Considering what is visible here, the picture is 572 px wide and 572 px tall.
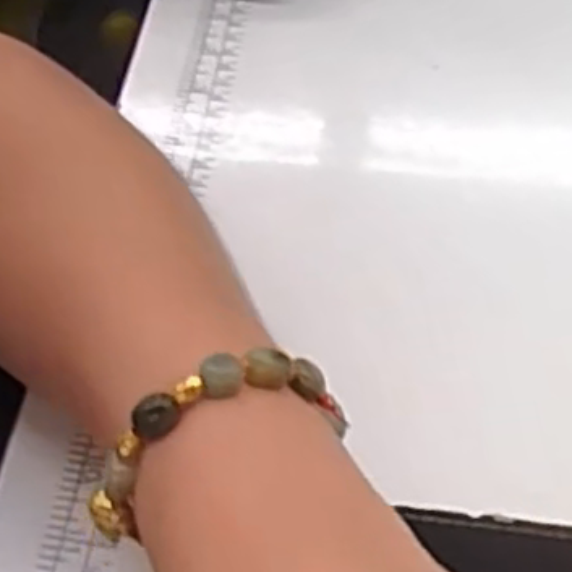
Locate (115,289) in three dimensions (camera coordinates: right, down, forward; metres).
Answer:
(-0.050, 0.001, 0.302)

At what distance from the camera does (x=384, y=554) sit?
0.230 m

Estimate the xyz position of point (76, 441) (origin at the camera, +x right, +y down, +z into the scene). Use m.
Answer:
(-0.067, 0.050, 0.333)

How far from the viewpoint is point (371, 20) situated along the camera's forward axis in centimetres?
46.5

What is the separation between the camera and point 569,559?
1.039 feet

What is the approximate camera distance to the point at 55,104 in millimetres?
339

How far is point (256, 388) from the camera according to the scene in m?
0.253

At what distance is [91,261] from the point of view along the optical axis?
0.991ft

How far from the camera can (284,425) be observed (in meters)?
0.251

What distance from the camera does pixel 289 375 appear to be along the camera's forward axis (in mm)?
262

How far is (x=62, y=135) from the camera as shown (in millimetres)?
330
